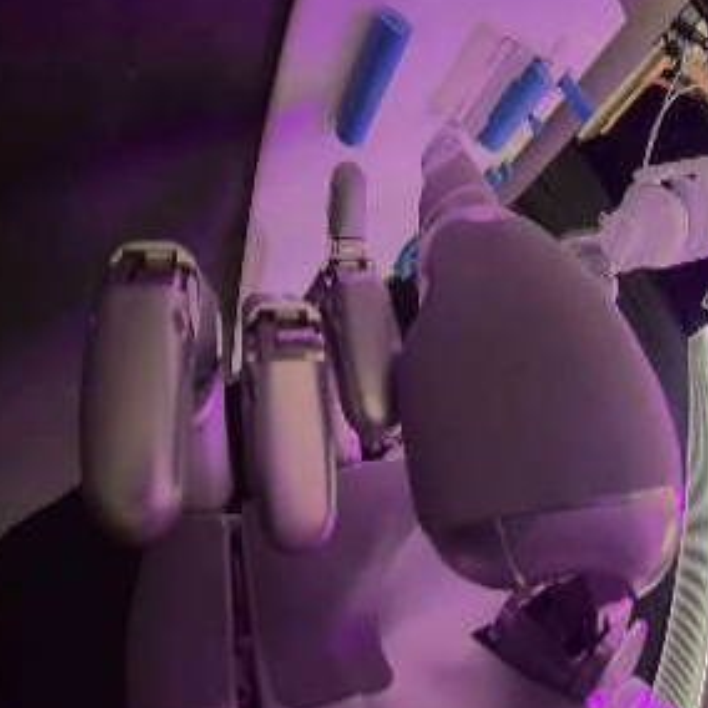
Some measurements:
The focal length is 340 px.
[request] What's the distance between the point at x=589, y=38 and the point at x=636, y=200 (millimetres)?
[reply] 181
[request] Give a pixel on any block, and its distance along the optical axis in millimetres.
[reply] x=372, y=76, 103 mm
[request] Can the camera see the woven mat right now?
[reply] no
